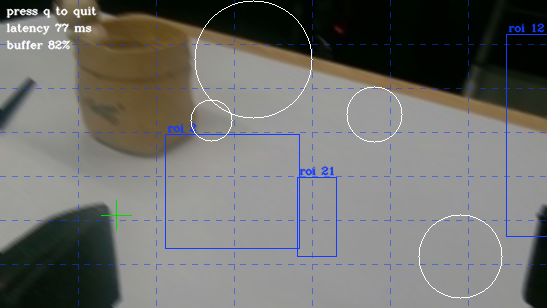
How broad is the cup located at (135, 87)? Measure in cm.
7.7 centimetres
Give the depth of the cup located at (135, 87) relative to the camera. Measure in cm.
26.8 centimetres
